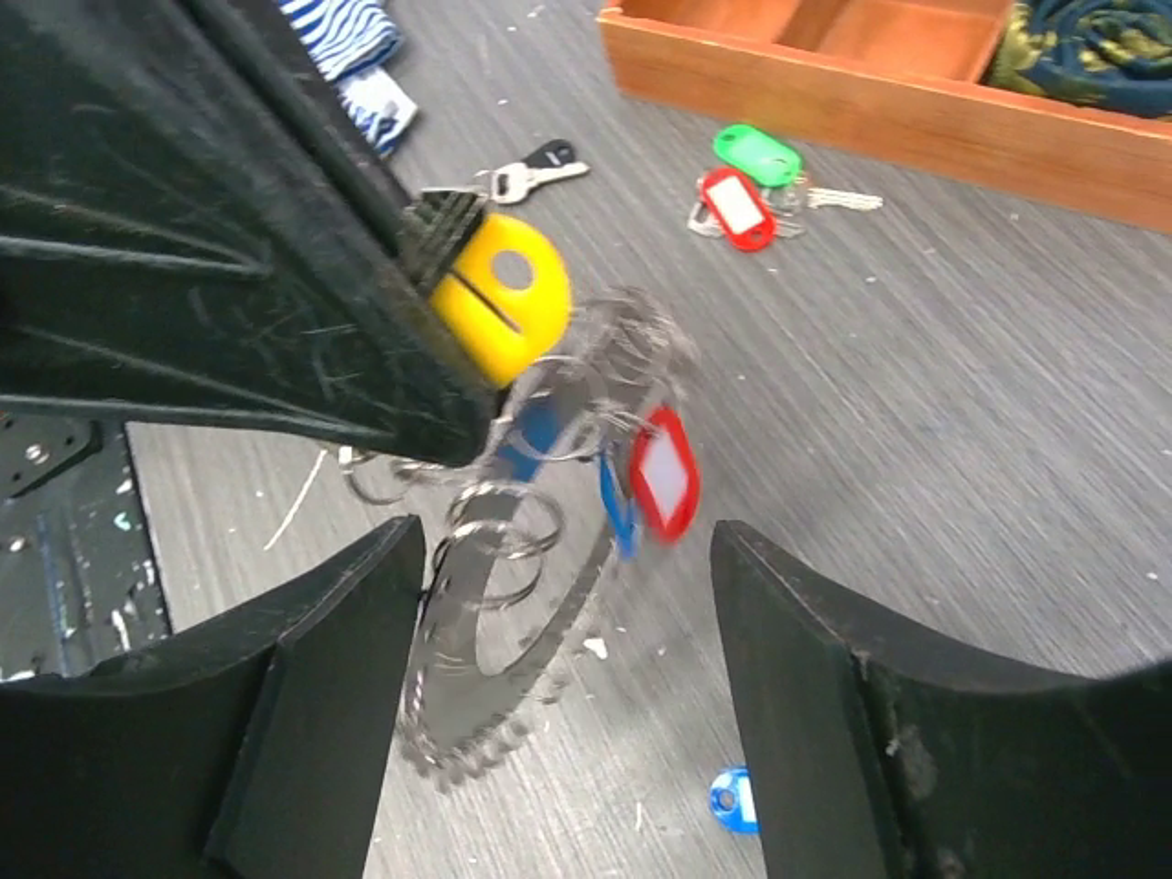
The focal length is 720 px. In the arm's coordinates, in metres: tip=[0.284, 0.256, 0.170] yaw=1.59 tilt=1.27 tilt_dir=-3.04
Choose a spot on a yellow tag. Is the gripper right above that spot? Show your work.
Yellow tag: pixel (502, 339)
Spot straight below the gripper: (565, 533)
Error right in the image ≈ 0.009 m (measured parallel to the ground, though from here the point appears left of the landing spot)
Error up in the image ≈ 0.010 m
Image right, in the arm's axes = (cos(yaw), sin(yaw)) = (cos(1.59), sin(1.59)) = (-0.019, 1.000)
Image up, in the arm's axes = (-sin(yaw), cos(yaw)) = (-1.000, -0.019)
Move = error right × image right + error up × image up = 0.009 × (-0.019, 1.000) + 0.010 × (-1.000, -0.019) = (-0.010, 0.009) m
New position = tip + move = (0.284, 0.256) + (-0.010, 0.009) = (0.274, 0.265) m
Length of the move = √((-0.010)² + 0.009²) = 0.013 m
Lined up (within 0.02 m)? 0.013 < 0.02, so yes
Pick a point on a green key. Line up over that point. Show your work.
Green key: pixel (742, 147)
Spot straight below the gripper: (565, 533)
Error right in the image ≈ 0.049 m
Error up in the image ≈ 0.229 m
Image right, in the arm's axes = (cos(yaw), sin(yaw)) = (cos(1.59), sin(1.59)) = (-0.019, 1.000)
Image up, in the arm's axes = (-sin(yaw), cos(yaw)) = (-1.000, -0.019)
Move = error right × image right + error up × image up = 0.049 × (-0.019, 1.000) + 0.229 × (-1.000, -0.019) = (-0.230, 0.045) m
New position = tip + move = (0.284, 0.256) + (-0.230, 0.045) = (0.054, 0.301) m
Length of the move = √((-0.230)² + 0.045²) = 0.234 m
Lined up to begin with (within 0.02 m)? 0.234 ≥ 0.02, so no
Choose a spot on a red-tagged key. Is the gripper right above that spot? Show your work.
Red-tagged key: pixel (746, 220)
Spot straight below the gripper: (565, 533)
Error right in the image ≈ 0.047 m
Error up in the image ≈ 0.186 m
Image right, in the arm's axes = (cos(yaw), sin(yaw)) = (cos(1.59), sin(1.59)) = (-0.019, 1.000)
Image up, in the arm's axes = (-sin(yaw), cos(yaw)) = (-1.000, -0.019)
Move = error right × image right + error up × image up = 0.047 × (-0.019, 1.000) + 0.186 × (-1.000, -0.019) = (-0.187, 0.043) m
New position = tip + move = (0.284, 0.256) + (-0.187, 0.043) = (0.097, 0.299) m
Length of the move = √((-0.187)² + 0.043²) = 0.192 m
Lined up (within 0.02 m)? 0.192 ≥ 0.02, so no
